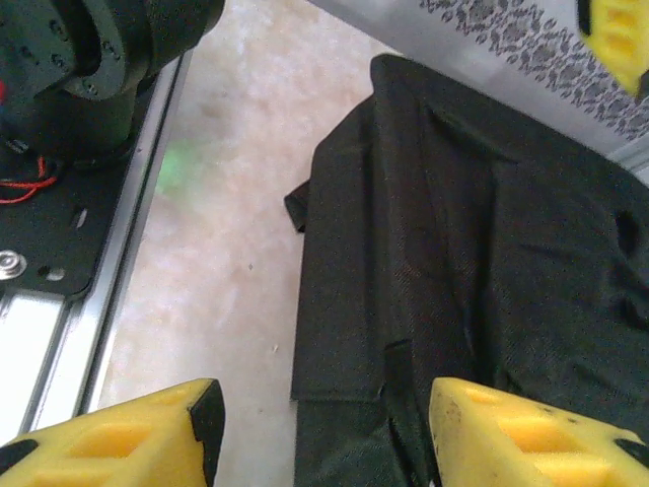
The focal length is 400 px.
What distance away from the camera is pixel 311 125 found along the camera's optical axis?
0.344 metres

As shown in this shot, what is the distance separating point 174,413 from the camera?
0.073 metres

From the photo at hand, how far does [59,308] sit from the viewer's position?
0.197 meters

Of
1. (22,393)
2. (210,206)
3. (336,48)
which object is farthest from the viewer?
(336,48)

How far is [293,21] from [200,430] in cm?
41.2

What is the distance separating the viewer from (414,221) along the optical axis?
184 millimetres

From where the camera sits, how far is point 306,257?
0.836 feet

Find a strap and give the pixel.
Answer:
(401, 375)

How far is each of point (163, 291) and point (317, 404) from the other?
0.348 ft

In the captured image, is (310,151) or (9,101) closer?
(9,101)

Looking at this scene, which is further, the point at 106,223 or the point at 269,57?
the point at 269,57

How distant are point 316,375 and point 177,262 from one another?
105 millimetres

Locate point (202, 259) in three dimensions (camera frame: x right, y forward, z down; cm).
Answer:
(-7.5, 24.5, 0.7)

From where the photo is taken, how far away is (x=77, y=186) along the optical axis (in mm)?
219

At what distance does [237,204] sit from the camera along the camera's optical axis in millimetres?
274

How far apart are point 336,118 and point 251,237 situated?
0.519 ft

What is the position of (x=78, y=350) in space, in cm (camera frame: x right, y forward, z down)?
(-12.1, 19.4, 5.0)

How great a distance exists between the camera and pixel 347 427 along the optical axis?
18.9cm
